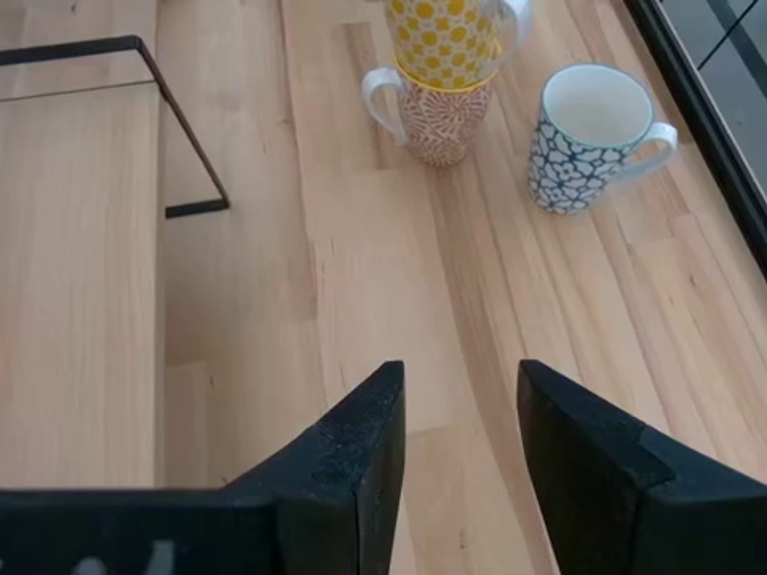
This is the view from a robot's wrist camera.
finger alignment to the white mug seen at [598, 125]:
0.13 m right, 0.04 m up
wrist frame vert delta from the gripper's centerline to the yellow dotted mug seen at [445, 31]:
0.10 m up
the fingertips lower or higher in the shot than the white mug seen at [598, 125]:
lower
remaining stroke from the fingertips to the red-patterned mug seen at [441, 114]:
0.35 m
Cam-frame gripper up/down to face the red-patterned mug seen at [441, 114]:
up
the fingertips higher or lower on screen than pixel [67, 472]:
higher
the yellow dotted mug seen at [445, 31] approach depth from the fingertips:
0.30 m
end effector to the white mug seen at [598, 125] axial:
0.34 m
